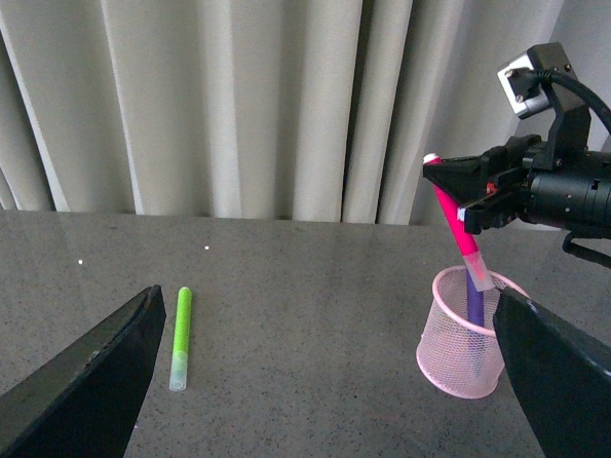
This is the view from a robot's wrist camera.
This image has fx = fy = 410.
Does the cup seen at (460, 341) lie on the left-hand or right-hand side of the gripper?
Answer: right
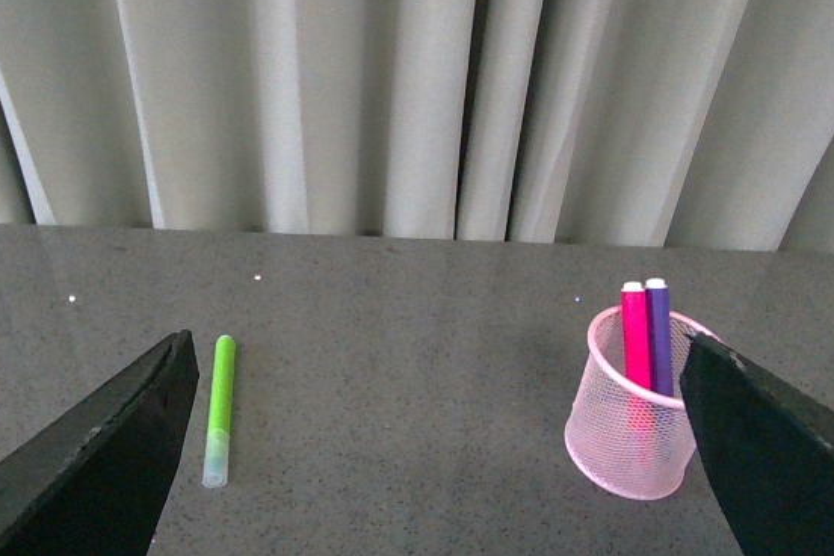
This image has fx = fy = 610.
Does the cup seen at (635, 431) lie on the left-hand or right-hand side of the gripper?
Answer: right
